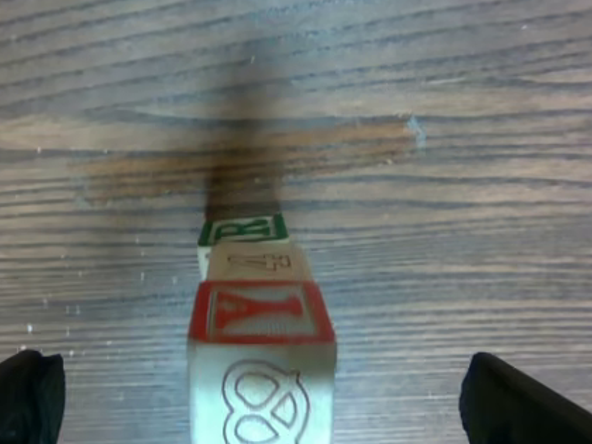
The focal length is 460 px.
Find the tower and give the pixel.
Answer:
(258,350)

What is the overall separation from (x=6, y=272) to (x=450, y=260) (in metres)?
0.176

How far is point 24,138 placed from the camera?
0.156m

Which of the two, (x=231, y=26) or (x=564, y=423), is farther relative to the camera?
(x=231, y=26)

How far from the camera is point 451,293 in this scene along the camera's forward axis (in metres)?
0.193

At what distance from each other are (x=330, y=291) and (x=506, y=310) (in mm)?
74

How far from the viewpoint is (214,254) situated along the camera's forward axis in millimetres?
134

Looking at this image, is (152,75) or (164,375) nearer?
(152,75)

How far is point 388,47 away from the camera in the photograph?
0.531 ft

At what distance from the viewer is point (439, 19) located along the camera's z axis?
0.528 feet

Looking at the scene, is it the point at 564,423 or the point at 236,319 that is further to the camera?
the point at 236,319

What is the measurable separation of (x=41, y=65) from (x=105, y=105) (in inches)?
0.99

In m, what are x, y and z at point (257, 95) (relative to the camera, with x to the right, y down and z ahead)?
(-0.014, -0.045, 0.162)

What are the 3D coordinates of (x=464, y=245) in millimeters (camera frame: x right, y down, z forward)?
(65, 9, 187)

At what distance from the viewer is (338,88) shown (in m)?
0.164

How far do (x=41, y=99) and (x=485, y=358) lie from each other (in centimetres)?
15.7

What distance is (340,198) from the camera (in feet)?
0.578

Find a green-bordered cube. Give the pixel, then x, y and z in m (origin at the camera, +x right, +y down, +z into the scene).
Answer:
[244, 227], at (-0.018, 0.002, 0.160)

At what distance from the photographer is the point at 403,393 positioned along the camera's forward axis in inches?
8.09
